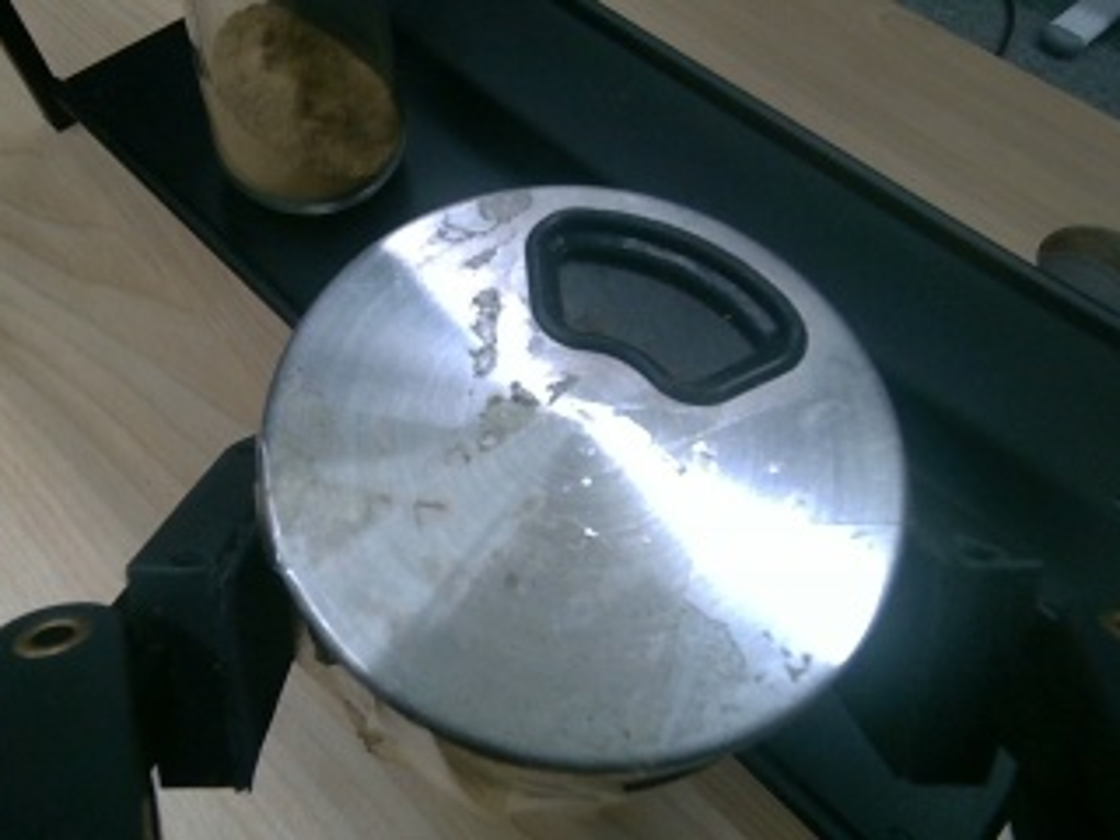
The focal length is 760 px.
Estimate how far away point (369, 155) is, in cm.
25.4
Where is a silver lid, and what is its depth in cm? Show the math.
Position in the image: (586, 551)
Edges: (264, 481), (901, 481)
Size in pixels = 901 - 264 = 637 px
Real size ≈ 6.2 cm
Distance = focal length · real size / size in pixels = 760 · 6.2 / 637 = 7.4 cm
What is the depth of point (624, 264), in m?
0.087
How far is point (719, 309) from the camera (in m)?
0.086
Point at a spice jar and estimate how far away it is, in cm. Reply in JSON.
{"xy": [292, 54], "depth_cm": 21.8}
